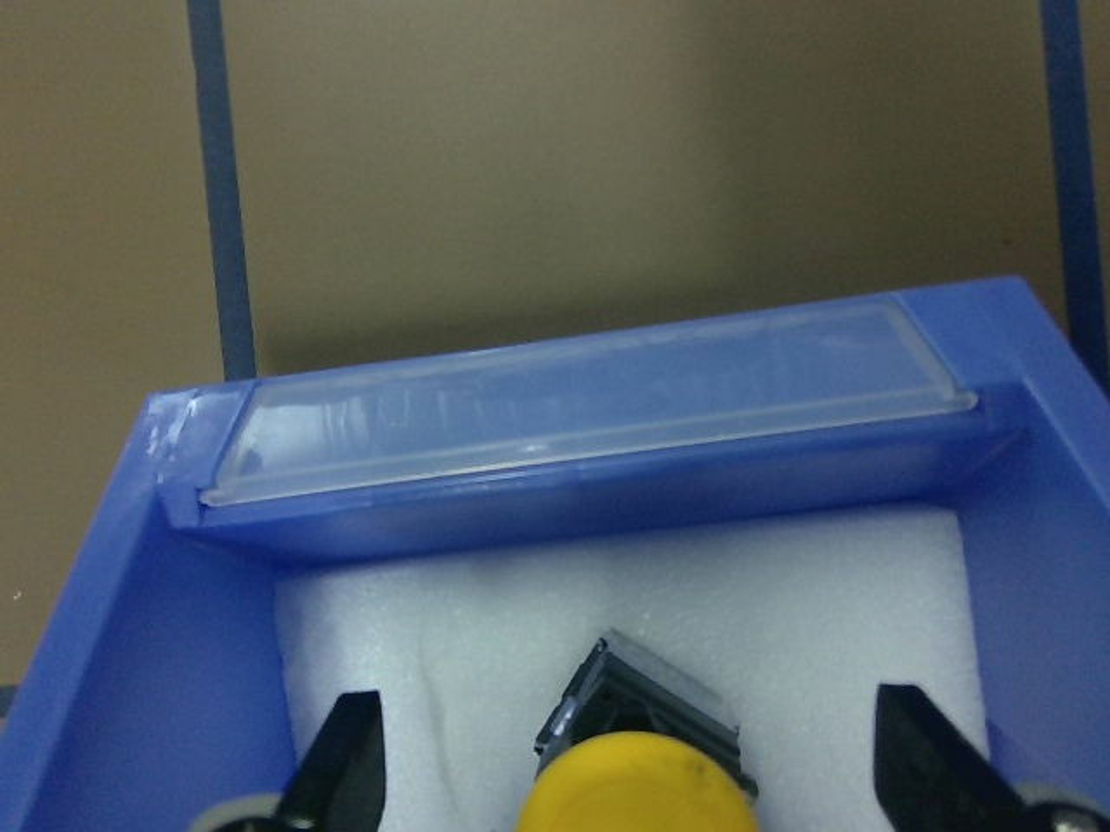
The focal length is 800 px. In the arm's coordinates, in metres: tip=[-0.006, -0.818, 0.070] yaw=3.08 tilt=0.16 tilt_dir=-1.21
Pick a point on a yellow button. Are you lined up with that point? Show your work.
Yellow button: pixel (633, 780)
Spot straight below the gripper: (622, 707)
Error right in the picture ≈ 0.002 m
Error up in the picture ≈ 0.003 m
Picture right, in the arm's axes = (cos(yaw), sin(yaw)) = (cos(3.08), sin(3.08)) = (-0.998, 0.062)
Picture up, in the arm's axes = (-sin(yaw), cos(yaw)) = (-0.062, -0.998)
Move = error right × picture right + error up × picture up = 0.002 × (-0.998, 0.062) + 0.003 × (-0.062, -0.998) = (-0.002, -0.003) m
Goal = tip + move = (-0.006, -0.818) + (-0.002, -0.003) = (-0.008, -0.821) m
Distance to move = √((-0.002)² + (-0.003)²) = 0.004 m
Lined up (within 0.02 m)? 0.004 < 0.02, so yes
